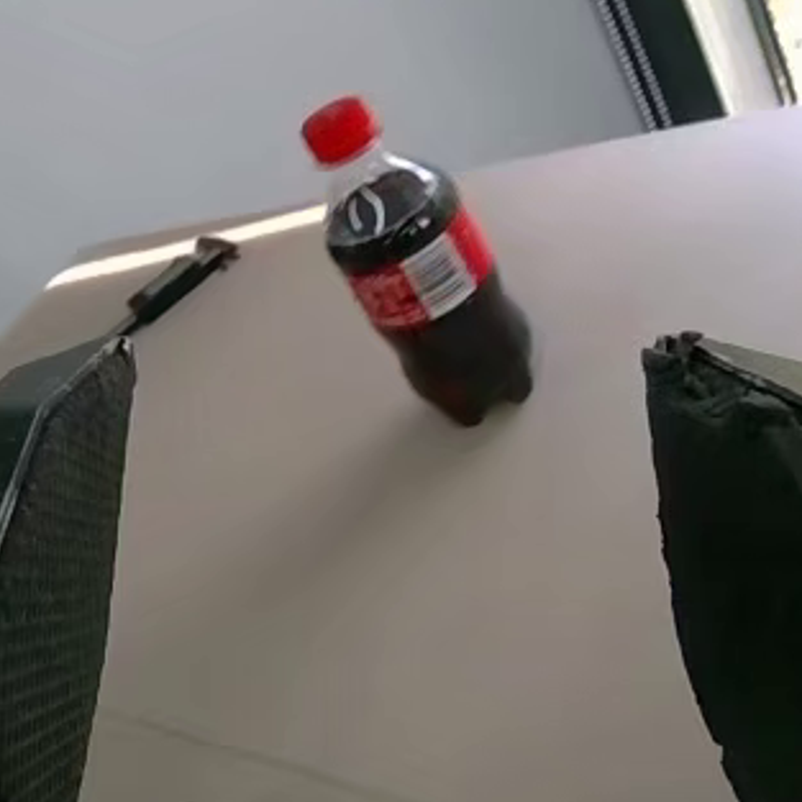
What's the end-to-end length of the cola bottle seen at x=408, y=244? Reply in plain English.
I'd guess 145 mm.
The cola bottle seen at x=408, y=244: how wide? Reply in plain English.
That'd be about 57 mm.
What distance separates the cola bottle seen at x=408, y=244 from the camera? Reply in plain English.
About 394 mm from the camera.
